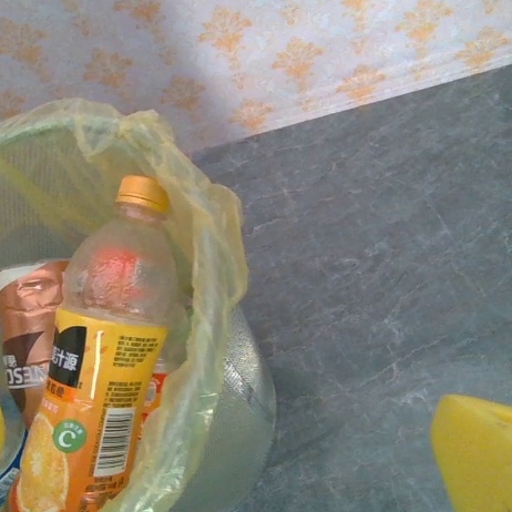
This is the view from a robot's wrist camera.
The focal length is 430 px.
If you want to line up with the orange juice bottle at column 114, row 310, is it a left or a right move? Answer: Left.
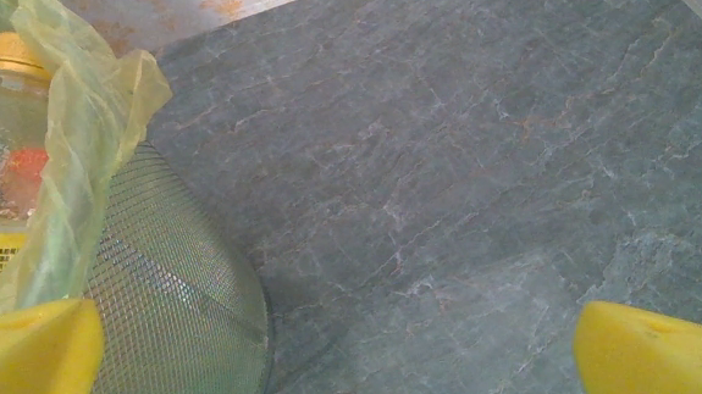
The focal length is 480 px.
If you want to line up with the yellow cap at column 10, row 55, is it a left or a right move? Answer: Left.
